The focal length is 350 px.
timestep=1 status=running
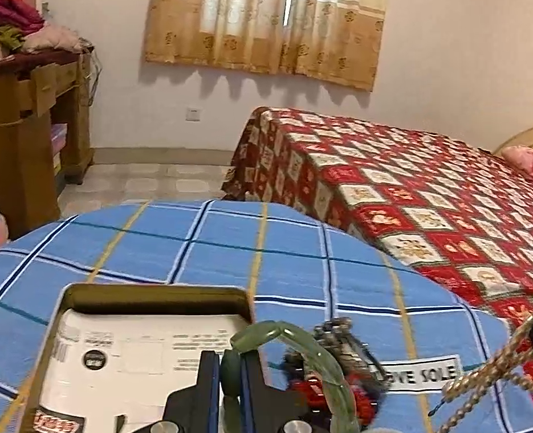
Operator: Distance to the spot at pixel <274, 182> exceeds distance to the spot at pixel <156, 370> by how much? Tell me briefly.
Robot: Close to 90.3 cm.
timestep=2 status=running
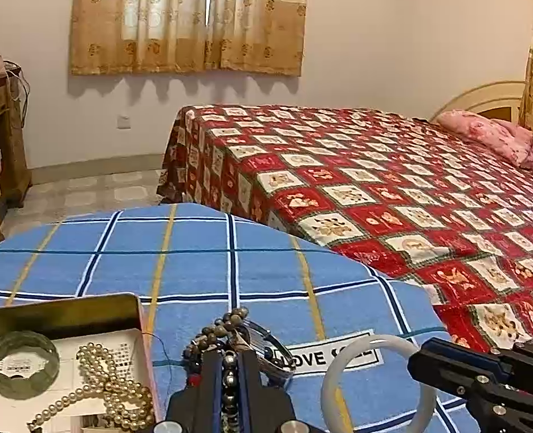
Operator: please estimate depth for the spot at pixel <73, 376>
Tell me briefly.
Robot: 22.3 cm.
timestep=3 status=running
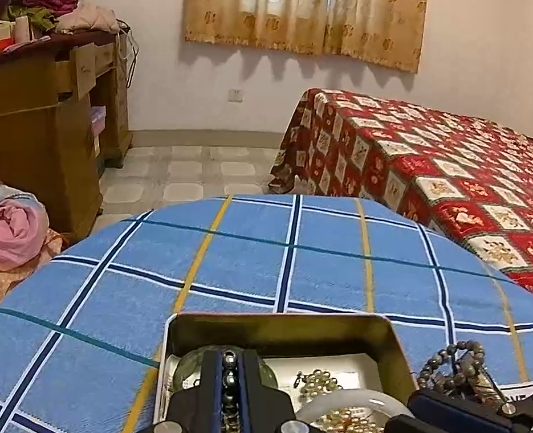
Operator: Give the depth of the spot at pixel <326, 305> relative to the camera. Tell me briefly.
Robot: Estimated at 28.6 cm.
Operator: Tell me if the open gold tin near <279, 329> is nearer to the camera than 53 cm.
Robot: Yes.
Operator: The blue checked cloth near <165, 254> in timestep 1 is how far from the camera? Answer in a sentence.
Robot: That's 36.1 cm.
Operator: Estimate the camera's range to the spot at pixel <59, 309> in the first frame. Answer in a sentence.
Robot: I'd estimate 22.0 cm.
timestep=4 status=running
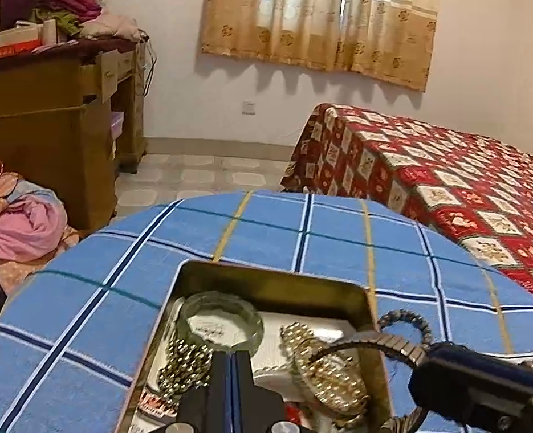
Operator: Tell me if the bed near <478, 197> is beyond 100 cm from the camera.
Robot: No.
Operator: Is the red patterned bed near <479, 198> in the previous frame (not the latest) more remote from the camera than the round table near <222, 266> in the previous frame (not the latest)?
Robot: Yes.
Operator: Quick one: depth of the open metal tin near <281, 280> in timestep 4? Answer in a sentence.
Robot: That's 27.3 cm.
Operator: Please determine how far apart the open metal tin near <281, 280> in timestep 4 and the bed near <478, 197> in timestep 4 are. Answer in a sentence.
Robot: They're about 61.2 cm apart.
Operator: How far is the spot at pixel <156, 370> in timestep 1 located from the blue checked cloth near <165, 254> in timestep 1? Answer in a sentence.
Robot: It comes to 15.2 cm.
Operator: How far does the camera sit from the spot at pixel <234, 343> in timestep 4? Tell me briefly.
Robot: Depth: 24.6 cm.
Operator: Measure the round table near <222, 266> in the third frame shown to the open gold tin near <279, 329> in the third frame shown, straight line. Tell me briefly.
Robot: Approximately 10.5 cm.
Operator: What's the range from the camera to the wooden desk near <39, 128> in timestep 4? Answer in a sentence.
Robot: It's 96.3 cm away.
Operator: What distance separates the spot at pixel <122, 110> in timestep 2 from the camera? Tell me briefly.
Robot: 204.1 cm from the camera.
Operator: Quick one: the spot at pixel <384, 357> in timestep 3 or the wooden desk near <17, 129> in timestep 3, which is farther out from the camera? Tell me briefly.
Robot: The wooden desk near <17, 129> in timestep 3, I'd say.
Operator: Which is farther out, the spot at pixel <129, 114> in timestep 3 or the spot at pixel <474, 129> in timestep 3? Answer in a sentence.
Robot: The spot at pixel <129, 114> in timestep 3 is more distant.
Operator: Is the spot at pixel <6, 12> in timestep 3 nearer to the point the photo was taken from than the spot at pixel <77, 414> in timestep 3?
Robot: No.
